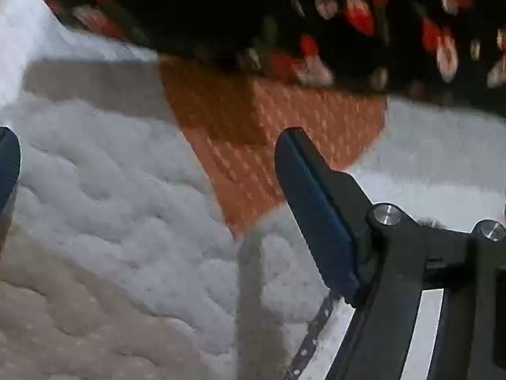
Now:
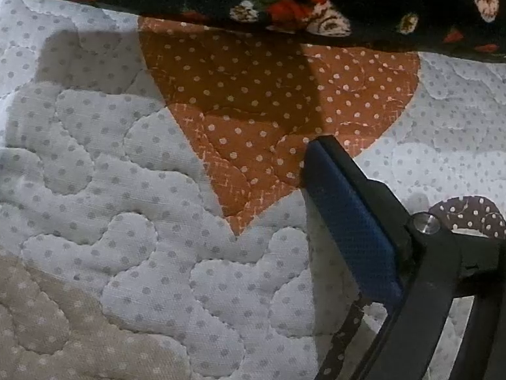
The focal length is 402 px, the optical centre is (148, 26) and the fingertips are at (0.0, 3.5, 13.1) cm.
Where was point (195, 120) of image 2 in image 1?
[204, 144]
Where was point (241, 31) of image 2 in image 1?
[242, 74]
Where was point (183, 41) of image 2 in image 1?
[193, 77]
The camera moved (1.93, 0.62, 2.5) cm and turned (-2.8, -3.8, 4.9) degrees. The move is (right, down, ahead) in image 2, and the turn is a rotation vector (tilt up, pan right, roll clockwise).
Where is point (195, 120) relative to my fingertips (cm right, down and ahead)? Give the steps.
In image 1: (204, 144)
Lens distortion: small
Corrected for the turn = (204, 144) rotated by (2.8, 3.8, -4.9) degrees = (240, 118)
Disparity in x = 240 - 195 = 45 px
Pixels from centre = 240 - 148 = 92 px
Depth = (focal length * move right - pixels from centre * move ahead) / disparity = (402 * 1.93 - 92 * 2.5) / 45 = (775.86 - 230) / 45 = 545.86 / 45 = 12.1 cm
Right of the camera = (x - centre x) * depth / focal length = (195 - 148) * 12.1 / 402 = 1.4 cm
Down from the camera = (y - centre y) * depth / focal length = (120 - 26) * 12.1 / 402 = 2.8 cm
From the fingertips = (right, down, depth) - fingertips = (1.4, 2.8, 12.1) - (0.0, 3.5, 13.1) = (1.4, -0.7, -1.0) cm
Between the fingers? yes
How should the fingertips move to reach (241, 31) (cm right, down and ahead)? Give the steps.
In image 1: (242, 74)
Lens distortion: small
Corrected for the turn = (242, 74) rotated by (2.8, 3.8, -4.9) degrees = (273, 45)
Disparity in x = 273 - 241 = 32 px
Pixels from centre = 273 - 148 = 125 px
Depth = (focal length * move right - pixels from centre * move ahead) / disparity = (402 * 1.93 - 125 * 2.5) / 32 = (775.86 - 312.5) / 32 = 463.36 / 32 = 14.5 cm
Right of the camera = (x - centre x) * depth / focal length = (241 - 148) * 14.5 / 402 = 3.4 cm
Down from the camera = (y - centre y) * depth / focal length = (31 - 26) * 14.5 / 402 = 0.2 cm
From the fingertips = (right, down, depth) - fingertips = (3.4, 0.2, 14.5) - (0.0, 3.5, 13.1) = (3.4, -3.3, 1.4) cm
Between the fingers? no
